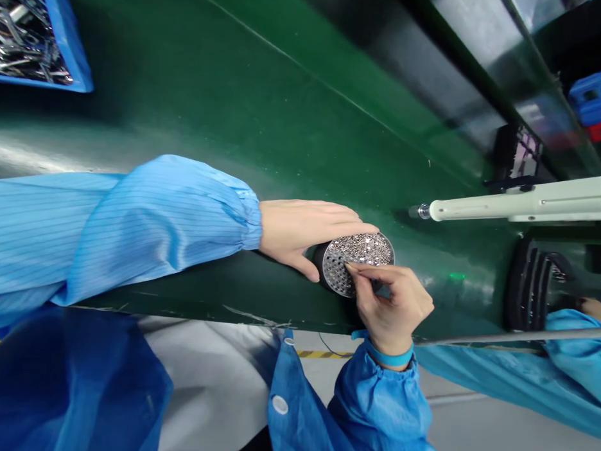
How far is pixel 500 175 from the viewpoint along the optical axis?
45.9cm

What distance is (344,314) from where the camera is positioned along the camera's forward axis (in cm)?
27.1

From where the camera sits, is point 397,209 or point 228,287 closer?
point 228,287

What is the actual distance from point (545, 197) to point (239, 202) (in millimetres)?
257

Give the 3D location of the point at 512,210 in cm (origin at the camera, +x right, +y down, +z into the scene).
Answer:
(19.9, -1.9, 19.1)

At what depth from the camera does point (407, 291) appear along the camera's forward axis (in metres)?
0.20

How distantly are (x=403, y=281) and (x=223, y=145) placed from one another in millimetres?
254

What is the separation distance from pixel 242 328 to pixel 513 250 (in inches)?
26.28

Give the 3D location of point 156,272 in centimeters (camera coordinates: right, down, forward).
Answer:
(-11.7, 5.0, 16.6)

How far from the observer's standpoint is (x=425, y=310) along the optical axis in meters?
0.20

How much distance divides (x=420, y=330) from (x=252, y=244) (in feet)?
1.19

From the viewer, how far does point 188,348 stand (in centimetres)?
25.2

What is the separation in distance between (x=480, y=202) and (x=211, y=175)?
265 mm

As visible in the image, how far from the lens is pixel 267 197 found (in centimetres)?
23.0

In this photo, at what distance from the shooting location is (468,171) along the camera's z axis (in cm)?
41.3

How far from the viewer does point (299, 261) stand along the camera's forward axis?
0.697ft

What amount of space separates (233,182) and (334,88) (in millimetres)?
246

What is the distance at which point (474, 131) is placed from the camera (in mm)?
436

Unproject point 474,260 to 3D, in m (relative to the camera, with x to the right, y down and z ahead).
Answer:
(0.361, 0.096, 0.423)
